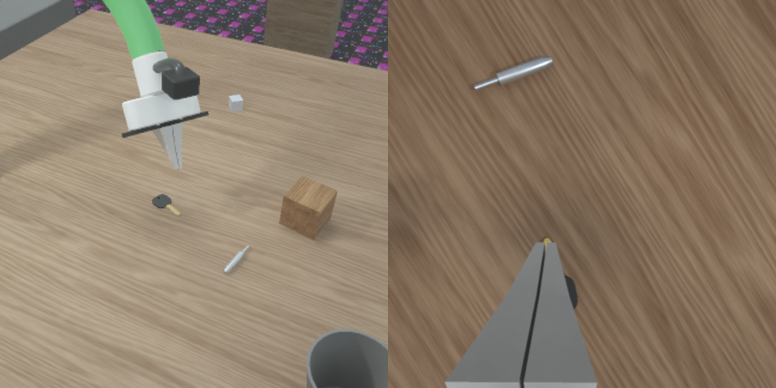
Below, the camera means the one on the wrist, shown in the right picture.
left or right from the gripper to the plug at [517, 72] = left
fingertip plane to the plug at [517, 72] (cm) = 13
